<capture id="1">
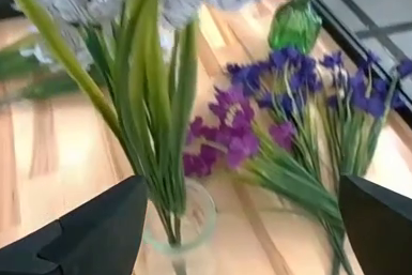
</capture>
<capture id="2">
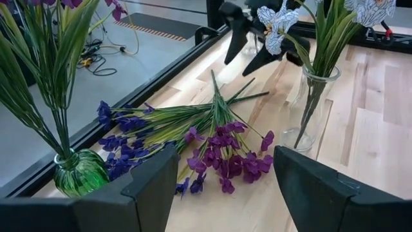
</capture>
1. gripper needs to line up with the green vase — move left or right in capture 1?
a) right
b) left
a) right
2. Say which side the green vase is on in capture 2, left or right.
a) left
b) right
a) left
